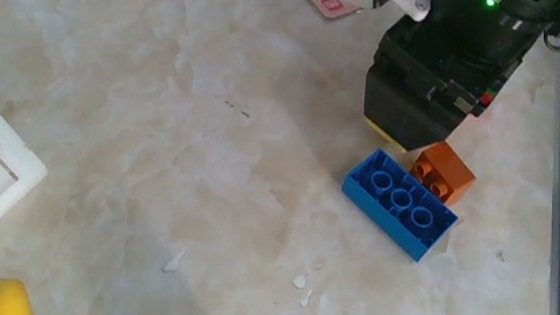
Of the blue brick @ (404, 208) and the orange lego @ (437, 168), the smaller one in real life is the orange lego.
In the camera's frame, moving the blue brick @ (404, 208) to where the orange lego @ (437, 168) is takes 0.022 m to the right, 0.023 m up and 0.006 m forward.
